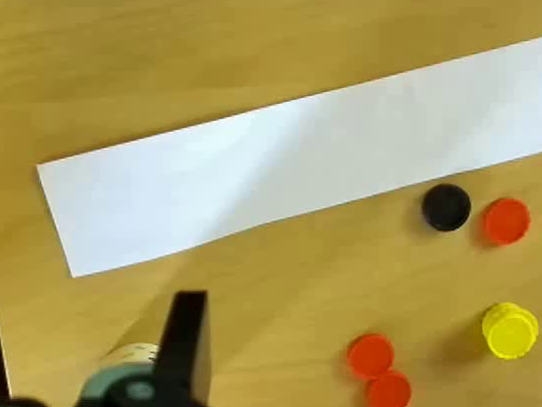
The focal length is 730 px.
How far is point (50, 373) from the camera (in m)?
0.47
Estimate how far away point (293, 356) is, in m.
0.50
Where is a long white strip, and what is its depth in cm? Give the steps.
Position in the image: (406, 123)
Edges: (469, 55), (497, 164)
Size in the image = √((497 - 469)² + (164 - 55)²) = 113 px
Real size ≈ 7.4 cm
Depth = focal length × real size / size in the image = 730 × 7.4 / 113 = 47.8 cm
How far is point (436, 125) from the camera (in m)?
0.47
